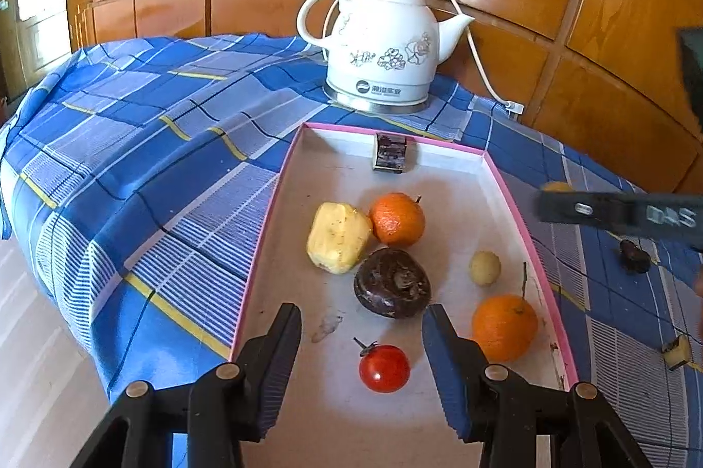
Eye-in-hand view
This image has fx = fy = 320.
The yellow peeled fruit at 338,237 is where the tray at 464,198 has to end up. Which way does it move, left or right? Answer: Left.
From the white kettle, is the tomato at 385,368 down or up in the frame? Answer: Down.
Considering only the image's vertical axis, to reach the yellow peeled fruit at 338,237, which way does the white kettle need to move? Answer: Down.
